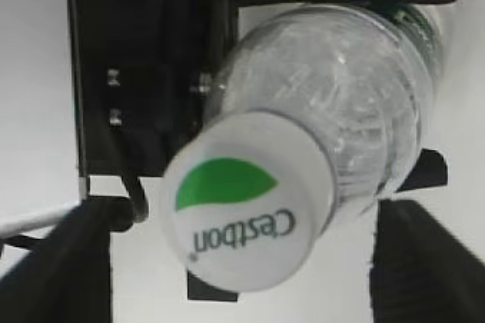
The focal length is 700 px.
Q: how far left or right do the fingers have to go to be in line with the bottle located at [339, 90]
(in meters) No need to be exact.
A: right 0.02 meters
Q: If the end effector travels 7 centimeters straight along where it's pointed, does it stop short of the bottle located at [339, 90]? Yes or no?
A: no
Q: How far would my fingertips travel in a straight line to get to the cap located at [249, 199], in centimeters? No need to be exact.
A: 1 centimeter
